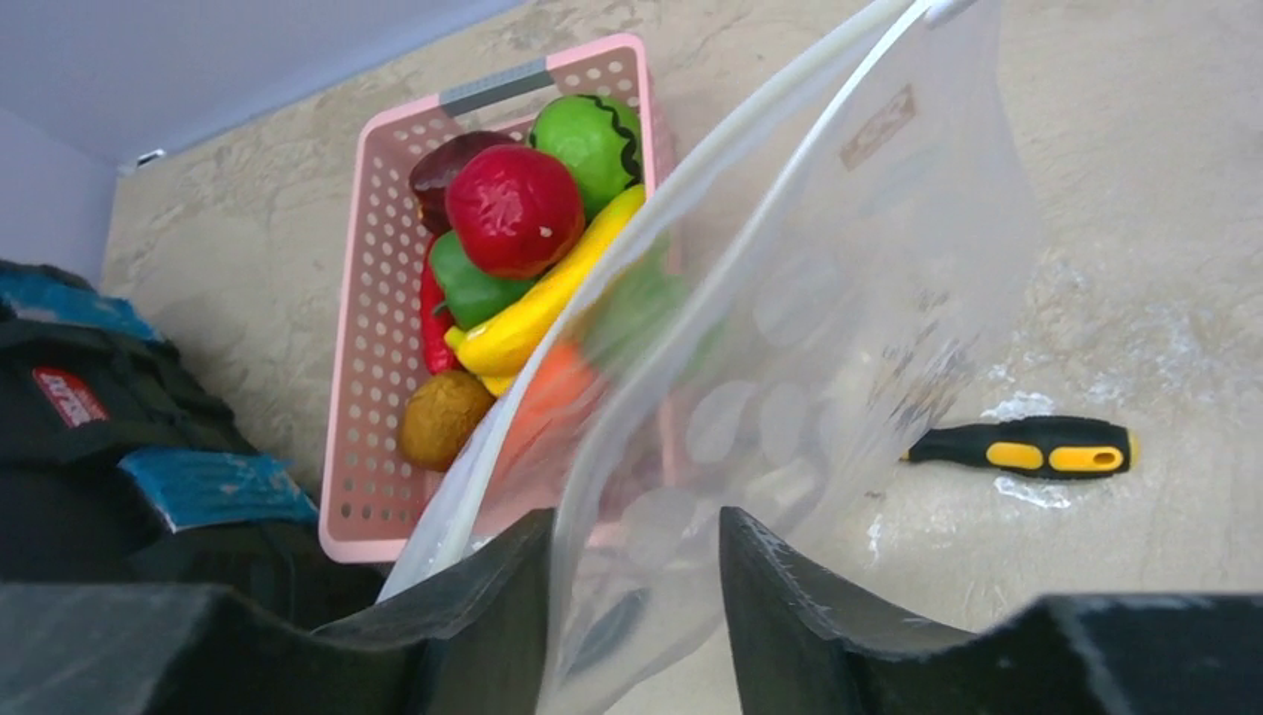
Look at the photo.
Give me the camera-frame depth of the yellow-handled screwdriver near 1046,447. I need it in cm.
30.1 cm.
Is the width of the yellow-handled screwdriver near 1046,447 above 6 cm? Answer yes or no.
No.
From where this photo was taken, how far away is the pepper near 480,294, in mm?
388 mm.
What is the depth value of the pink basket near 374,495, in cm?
39.4 cm.
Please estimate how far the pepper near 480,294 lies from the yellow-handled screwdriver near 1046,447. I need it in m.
0.311 m.
